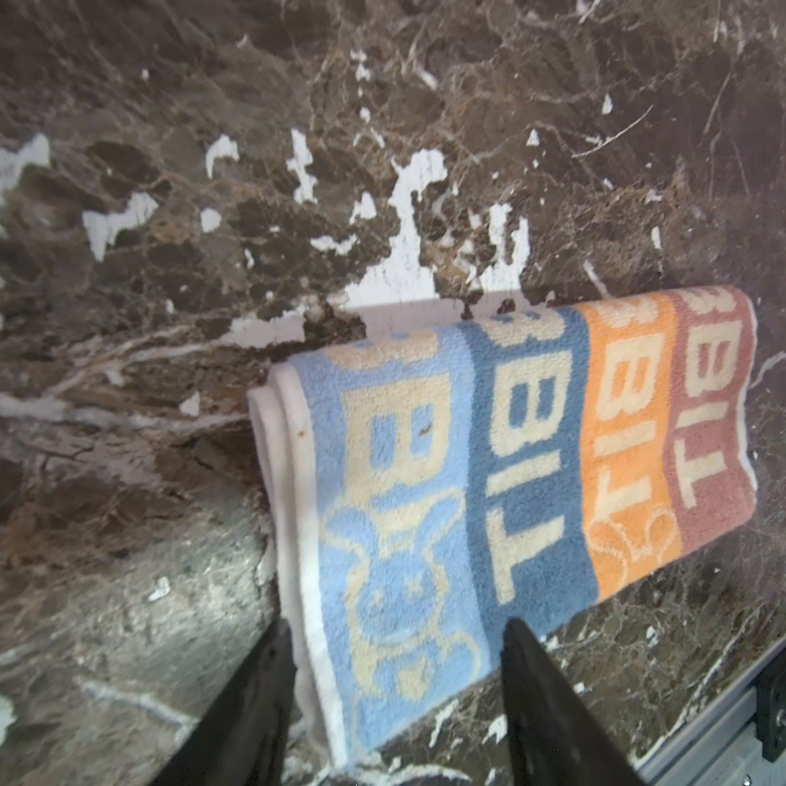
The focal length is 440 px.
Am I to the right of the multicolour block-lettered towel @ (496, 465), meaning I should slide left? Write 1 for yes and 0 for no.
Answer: 0
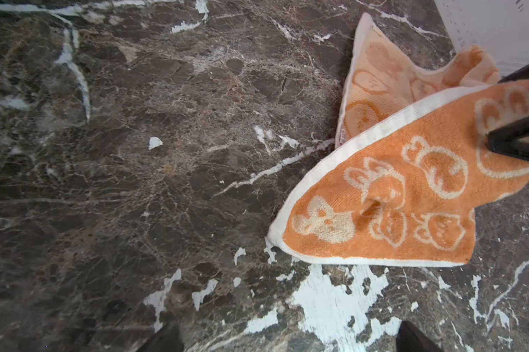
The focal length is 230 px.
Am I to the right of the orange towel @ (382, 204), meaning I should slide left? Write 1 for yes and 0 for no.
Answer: 0
